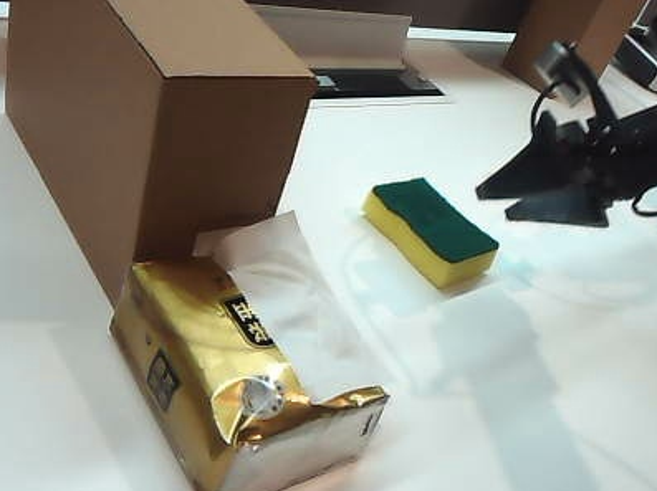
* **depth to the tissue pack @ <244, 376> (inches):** 15
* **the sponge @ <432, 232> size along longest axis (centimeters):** 12
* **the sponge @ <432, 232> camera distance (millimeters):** 620
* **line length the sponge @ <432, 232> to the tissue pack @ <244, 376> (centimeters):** 27
